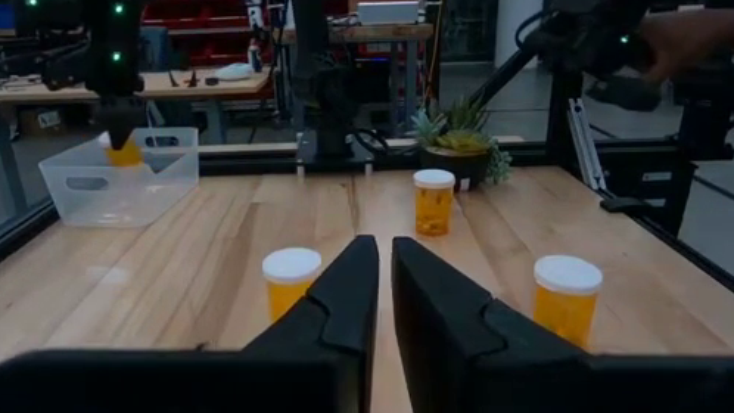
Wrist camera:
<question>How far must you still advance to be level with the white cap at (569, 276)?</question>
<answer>approximately 0.20 metres</answer>
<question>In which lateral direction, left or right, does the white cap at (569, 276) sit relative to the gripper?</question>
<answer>right</answer>
